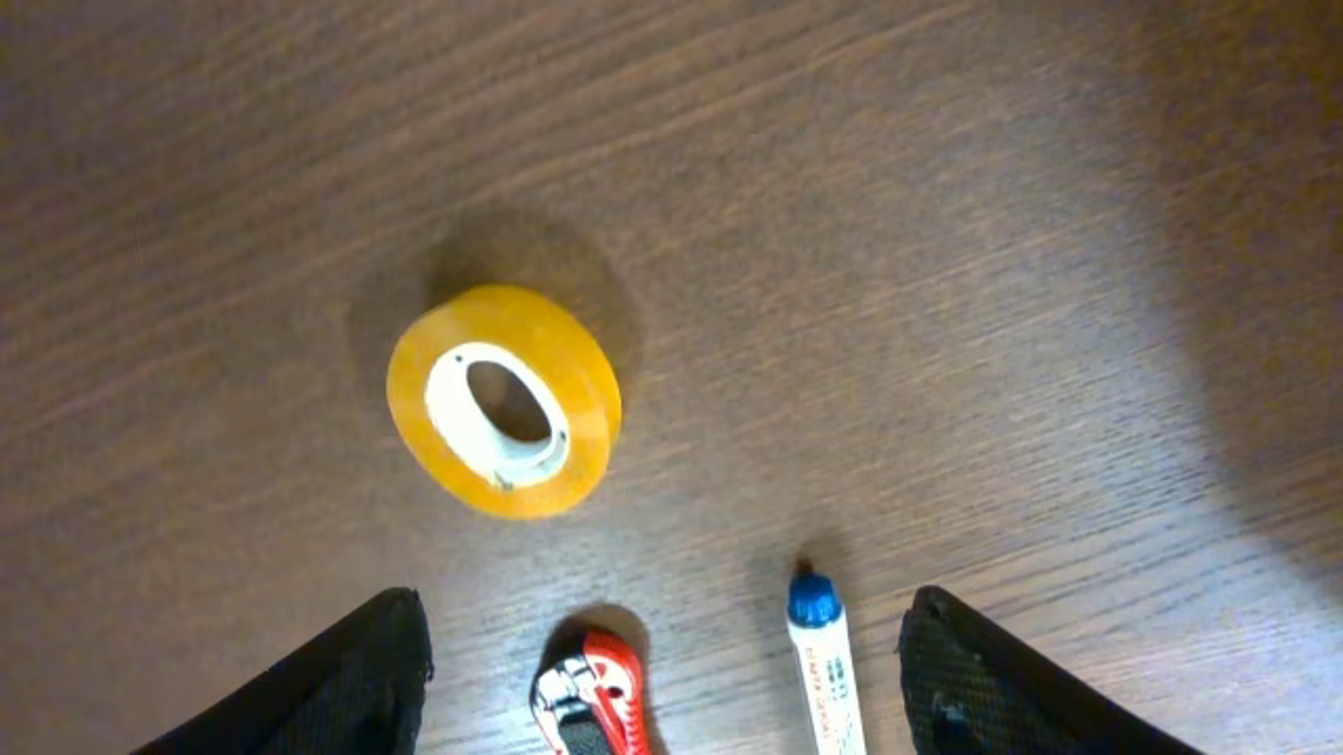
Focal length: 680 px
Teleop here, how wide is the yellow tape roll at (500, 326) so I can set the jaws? approx. 2.1 inches
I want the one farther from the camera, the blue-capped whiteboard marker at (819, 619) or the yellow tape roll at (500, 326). the blue-capped whiteboard marker
